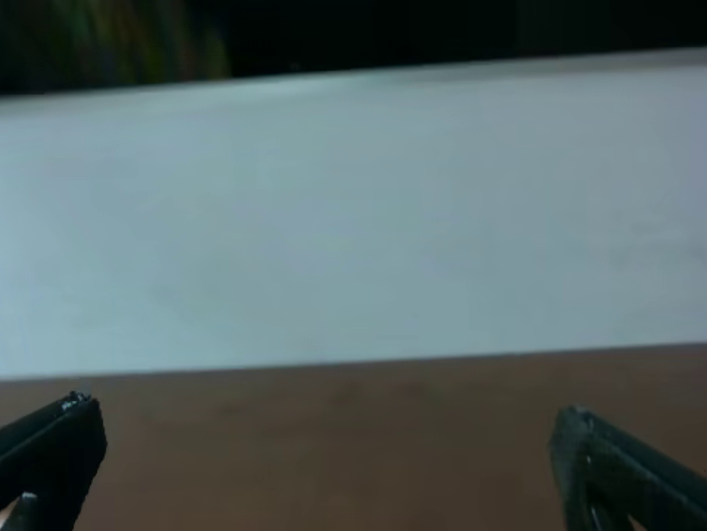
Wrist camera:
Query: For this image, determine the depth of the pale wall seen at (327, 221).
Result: Around 60.6 centimetres.
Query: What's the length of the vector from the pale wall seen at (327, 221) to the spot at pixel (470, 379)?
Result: Just about 26.7 centimetres.
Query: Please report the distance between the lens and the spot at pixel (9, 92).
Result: It's roughly 56.7 centimetres from the lens.
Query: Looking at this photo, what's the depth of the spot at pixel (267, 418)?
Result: I'd say 54.3 centimetres.
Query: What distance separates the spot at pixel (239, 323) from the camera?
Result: About 63.9 centimetres.
